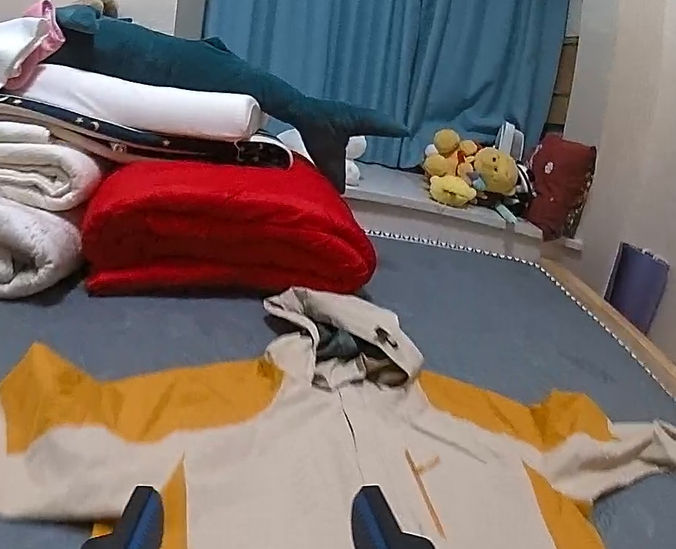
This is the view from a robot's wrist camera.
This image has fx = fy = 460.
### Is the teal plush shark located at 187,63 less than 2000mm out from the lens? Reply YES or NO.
YES.

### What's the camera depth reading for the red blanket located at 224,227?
809mm.

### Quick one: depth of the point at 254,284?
893mm.

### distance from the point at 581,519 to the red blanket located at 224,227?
740mm.

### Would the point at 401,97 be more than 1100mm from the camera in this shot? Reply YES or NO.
YES.

